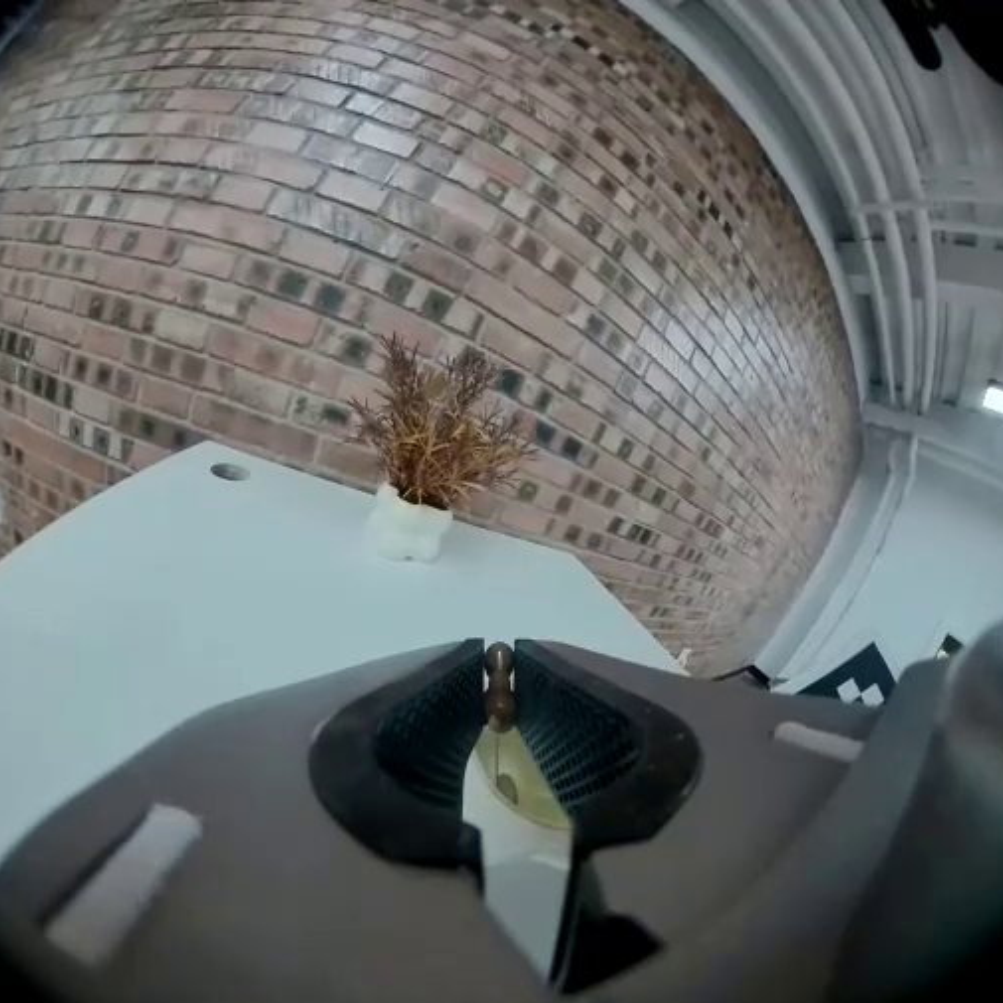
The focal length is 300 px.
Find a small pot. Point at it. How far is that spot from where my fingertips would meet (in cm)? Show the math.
Where the fingertips would meet: at (512, 636), depth ≈ 11.0 cm
Small pot: at (402, 531), depth ≈ 35.1 cm
Ahead = object depth − fingertip depth = 35.1 − 11.0 = 24.1 cm
Right of the fingertips ≈ -11.6 cm
Down from the fingertips ≈ -1.4 cm
Total distance = √(ahead² + right² + down²) = √(24.1² + (-11.6)² + (-1.4)²) = 26.8 cm
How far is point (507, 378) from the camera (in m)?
0.522
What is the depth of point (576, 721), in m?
0.067
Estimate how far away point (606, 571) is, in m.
0.803
